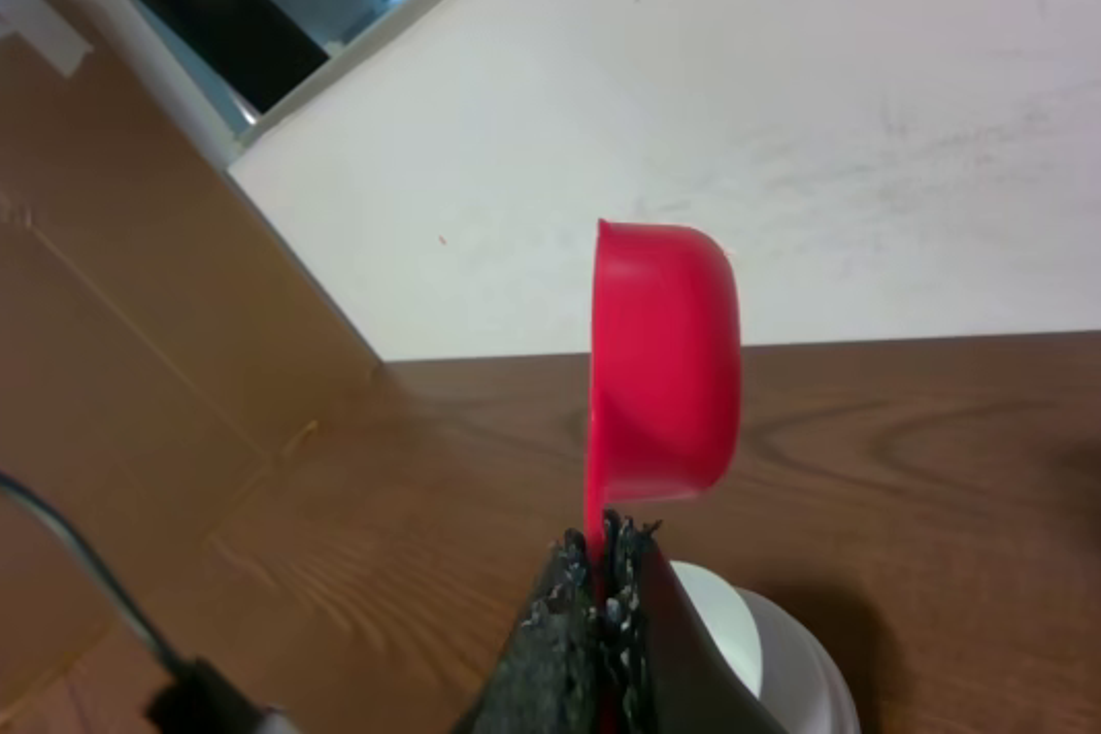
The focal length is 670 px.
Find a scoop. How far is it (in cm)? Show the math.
Location: (662, 396)
Opposite edges: (591, 388), (739, 394)
Apparent size = √((739 − 591)² + (394 − 388)²) = 148 px
Physical size ≈ 2.2 cm
Distance from the camera = focal length × physical size ÷ apparent size = 670 × 2.2 ÷ 148 = 10.0 cm
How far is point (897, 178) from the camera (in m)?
0.417
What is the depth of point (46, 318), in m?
0.791
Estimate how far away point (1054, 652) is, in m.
0.287
